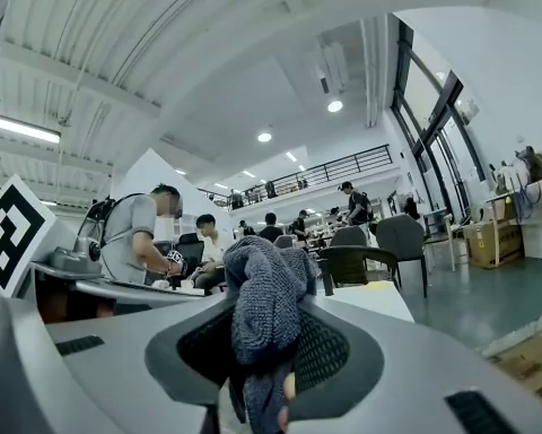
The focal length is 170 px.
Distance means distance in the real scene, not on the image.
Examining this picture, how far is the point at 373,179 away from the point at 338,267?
5515mm

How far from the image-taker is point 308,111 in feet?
17.799

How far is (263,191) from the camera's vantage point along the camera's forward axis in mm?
7235

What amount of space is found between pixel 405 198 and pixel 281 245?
5.341 meters

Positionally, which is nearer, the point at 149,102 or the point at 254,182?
the point at 149,102

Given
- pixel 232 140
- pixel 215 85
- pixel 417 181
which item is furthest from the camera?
pixel 232 140

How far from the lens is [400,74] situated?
9.645 feet

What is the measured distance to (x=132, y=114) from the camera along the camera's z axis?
5.147ft

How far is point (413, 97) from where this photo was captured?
9.616 ft

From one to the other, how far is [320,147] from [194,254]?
6048 millimetres

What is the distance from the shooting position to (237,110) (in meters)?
5.141

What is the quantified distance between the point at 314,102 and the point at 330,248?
580.9cm

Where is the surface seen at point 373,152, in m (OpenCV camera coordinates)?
(3.814, -2.404, 5.564)

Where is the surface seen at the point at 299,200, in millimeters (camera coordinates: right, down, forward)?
(1098, -624, 6419)

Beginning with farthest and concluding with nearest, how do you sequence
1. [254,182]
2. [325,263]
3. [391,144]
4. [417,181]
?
[254,182]
[391,144]
[417,181]
[325,263]

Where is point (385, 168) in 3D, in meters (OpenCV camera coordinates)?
(3.926, -1.625, 5.078)

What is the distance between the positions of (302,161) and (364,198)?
4.474 meters

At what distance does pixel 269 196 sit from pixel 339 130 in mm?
3961

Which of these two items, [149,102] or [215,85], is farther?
[149,102]

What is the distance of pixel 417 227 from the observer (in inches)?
47.36

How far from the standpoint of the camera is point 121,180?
239.3cm

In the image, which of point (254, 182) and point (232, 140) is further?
point (254, 182)

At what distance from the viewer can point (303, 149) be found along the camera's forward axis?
6770 mm
